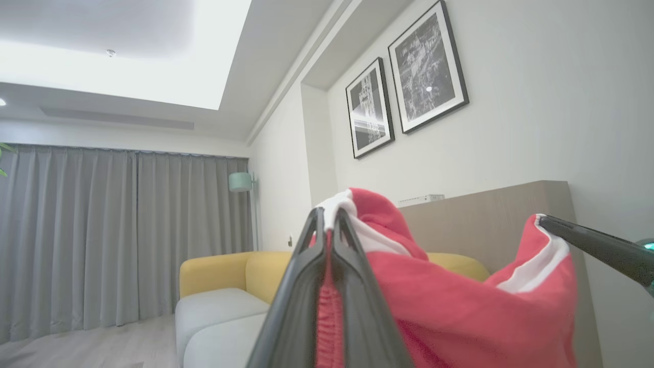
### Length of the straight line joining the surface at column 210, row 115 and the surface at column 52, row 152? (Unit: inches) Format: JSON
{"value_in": 70}

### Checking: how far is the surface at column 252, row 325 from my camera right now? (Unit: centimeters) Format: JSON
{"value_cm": 126}

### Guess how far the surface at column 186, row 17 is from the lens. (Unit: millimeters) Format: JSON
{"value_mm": 1818}

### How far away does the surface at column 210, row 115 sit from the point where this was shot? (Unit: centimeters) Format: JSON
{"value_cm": 307}

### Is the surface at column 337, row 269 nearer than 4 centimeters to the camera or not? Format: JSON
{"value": false}

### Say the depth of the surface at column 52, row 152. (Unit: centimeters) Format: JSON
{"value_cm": 268}

